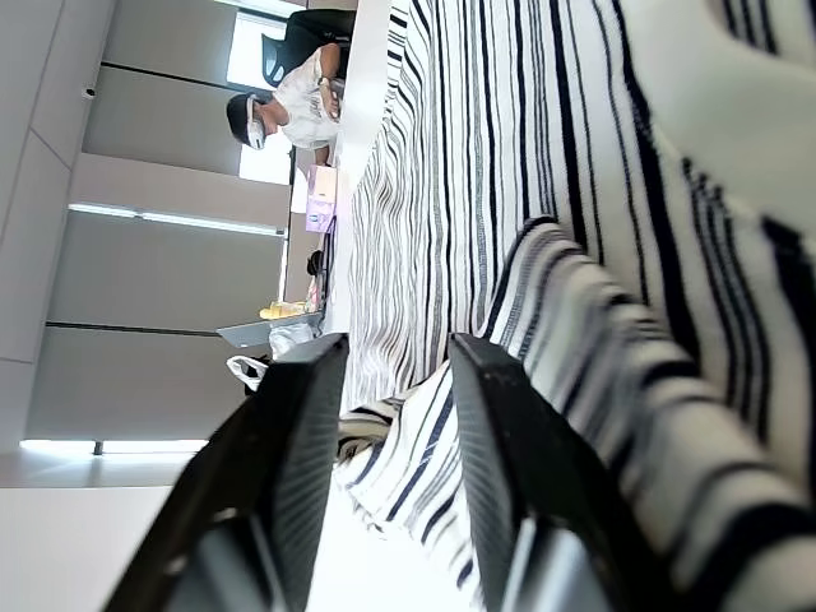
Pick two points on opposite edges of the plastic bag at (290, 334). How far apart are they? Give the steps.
True size ≈ 10.5 cm
Edges: (270, 346), (307, 325)
Apparent size = sqrt((307 - 270)^2 + (346 - 325)^2) = 43 px
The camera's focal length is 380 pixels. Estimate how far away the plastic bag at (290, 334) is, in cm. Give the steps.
Distance from the camera = focal length * true size / apparent size = 380 * 10.5 / 43 = 92.8 cm
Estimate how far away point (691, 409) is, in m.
0.073
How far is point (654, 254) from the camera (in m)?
0.092
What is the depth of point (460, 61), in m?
0.191
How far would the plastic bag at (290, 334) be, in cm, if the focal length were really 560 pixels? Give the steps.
Distance from the camera = focal length * true size / apparent size = 560 * 10.5 / 43 = 136.7 cm
